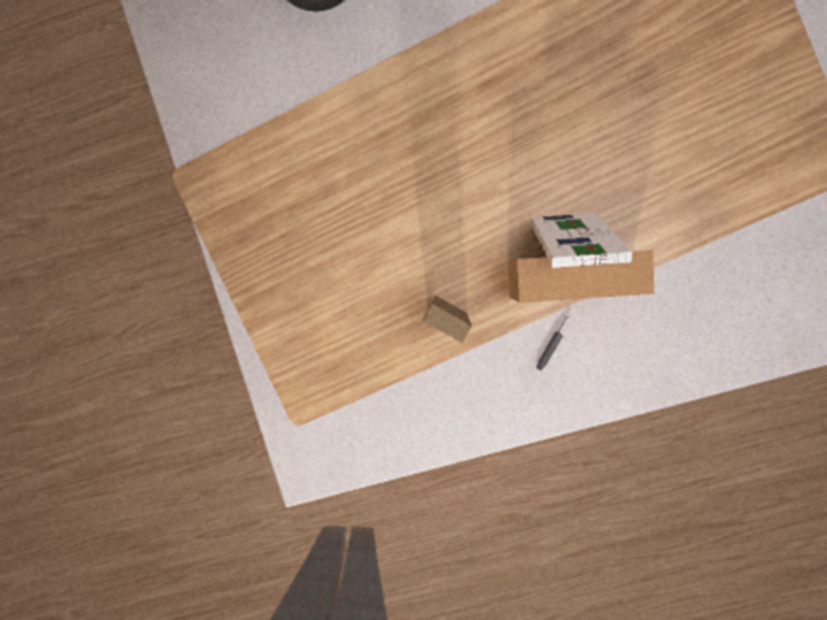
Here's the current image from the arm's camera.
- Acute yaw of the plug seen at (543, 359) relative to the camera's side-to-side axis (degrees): 62 deg
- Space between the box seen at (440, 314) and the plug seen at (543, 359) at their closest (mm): 84mm
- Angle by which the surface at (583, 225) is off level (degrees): 66 deg
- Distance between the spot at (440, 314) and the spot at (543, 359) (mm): 154mm
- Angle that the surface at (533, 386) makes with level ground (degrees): 0 deg
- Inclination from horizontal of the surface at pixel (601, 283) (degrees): 0 deg
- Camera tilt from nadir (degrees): 6 deg
